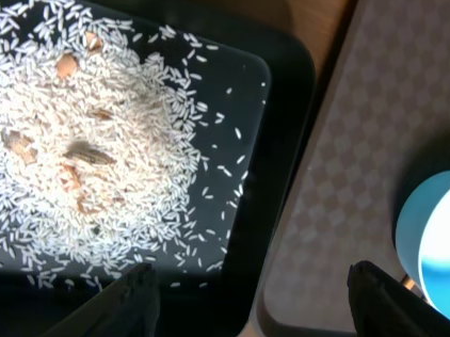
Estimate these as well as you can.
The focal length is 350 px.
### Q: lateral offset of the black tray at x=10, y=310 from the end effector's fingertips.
For the black tray at x=10, y=310: 0.133 m left.

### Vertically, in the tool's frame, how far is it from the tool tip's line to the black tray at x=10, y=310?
You need 0.088 m down.

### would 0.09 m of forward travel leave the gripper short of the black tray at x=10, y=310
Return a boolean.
false

